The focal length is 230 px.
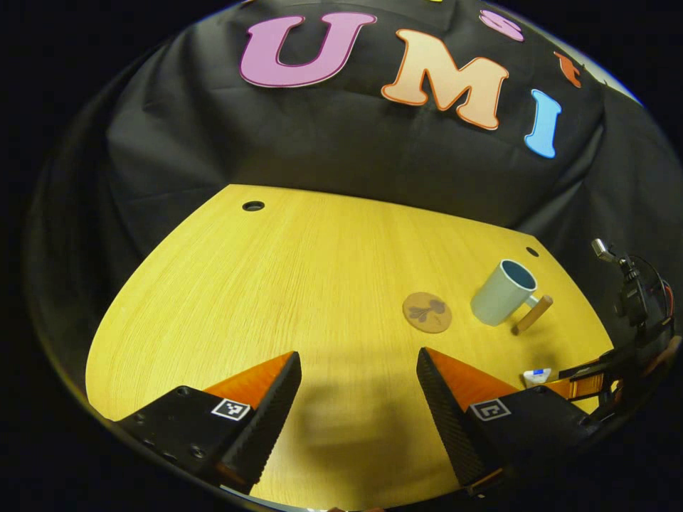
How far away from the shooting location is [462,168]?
1.747 ft

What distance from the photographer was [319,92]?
1.391 ft

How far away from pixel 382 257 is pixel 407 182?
301 millimetres

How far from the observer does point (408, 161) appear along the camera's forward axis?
54.0cm

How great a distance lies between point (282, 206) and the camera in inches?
21.39

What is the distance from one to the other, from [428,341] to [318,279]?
0.654ft

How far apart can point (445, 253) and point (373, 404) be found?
0.39 metres

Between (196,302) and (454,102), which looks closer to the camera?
(196,302)

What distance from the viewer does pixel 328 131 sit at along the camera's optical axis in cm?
50.1

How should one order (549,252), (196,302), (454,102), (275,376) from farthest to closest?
(549,252) > (454,102) > (196,302) > (275,376)

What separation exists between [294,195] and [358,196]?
0.18m

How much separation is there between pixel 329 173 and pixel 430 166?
0.28 meters

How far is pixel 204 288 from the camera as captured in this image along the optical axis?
305 mm

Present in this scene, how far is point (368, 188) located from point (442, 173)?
0.22 m

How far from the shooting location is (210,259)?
358 mm

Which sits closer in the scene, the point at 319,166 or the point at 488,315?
the point at 488,315

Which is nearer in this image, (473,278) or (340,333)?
(340,333)

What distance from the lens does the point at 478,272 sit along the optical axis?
0.42 m

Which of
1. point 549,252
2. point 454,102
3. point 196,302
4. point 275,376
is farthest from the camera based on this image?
point 549,252

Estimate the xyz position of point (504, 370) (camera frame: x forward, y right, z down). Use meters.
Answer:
(0.229, 0.236, 0.191)

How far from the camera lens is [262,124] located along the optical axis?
488 millimetres

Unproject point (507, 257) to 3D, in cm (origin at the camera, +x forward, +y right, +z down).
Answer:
(49.4, 44.4, 0.0)

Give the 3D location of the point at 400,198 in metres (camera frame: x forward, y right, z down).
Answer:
(0.619, 0.166, -0.191)
